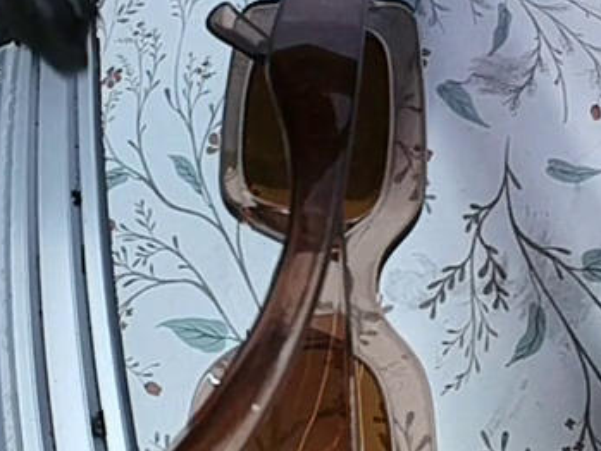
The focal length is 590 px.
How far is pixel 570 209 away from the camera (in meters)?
0.23

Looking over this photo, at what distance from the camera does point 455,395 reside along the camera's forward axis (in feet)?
0.70

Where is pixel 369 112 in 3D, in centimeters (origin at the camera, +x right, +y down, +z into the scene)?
(1.4, -2.3, 11.6)

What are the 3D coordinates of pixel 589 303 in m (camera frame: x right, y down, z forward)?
(0.114, 0.031, 0.211)

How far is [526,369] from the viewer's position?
0.21m

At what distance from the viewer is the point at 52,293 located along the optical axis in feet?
0.91

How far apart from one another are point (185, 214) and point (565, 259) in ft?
0.56

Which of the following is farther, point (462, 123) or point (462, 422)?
point (462, 123)

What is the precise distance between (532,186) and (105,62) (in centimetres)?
24.7

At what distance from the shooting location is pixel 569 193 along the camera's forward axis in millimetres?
230

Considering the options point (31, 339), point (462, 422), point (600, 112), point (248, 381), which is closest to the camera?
point (248, 381)

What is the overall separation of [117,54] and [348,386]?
0.29 m

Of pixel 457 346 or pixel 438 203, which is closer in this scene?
pixel 457 346

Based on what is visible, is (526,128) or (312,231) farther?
(526,128)

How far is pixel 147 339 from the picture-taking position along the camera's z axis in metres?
0.25

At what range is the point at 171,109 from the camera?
0.30 m

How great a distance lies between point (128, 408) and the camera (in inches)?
9.60

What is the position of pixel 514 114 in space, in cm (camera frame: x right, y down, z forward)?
(9.6, -5.0, 24.9)

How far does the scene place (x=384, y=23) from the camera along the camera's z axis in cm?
12.5

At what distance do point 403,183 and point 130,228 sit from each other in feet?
0.64

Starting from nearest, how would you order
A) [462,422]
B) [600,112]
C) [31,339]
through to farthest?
[462,422]
[600,112]
[31,339]

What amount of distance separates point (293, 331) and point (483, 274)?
0.486 feet

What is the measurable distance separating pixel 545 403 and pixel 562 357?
0.063ft
